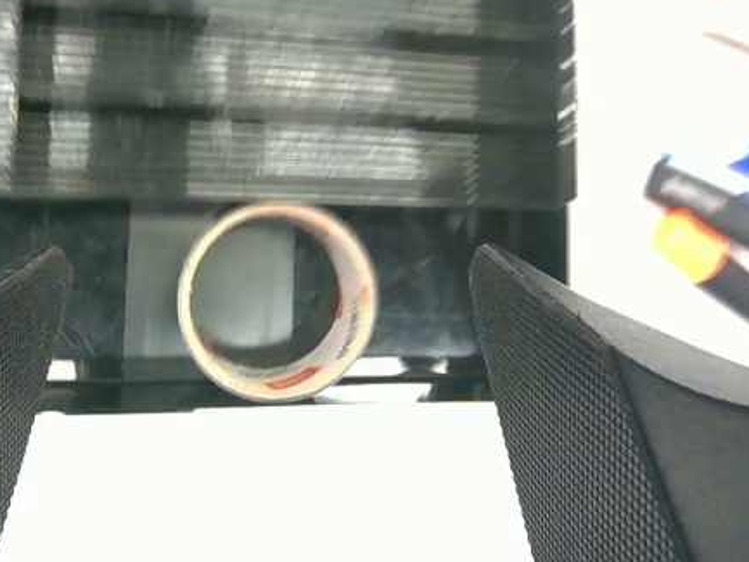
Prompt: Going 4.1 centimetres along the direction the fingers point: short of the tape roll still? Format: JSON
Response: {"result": true}

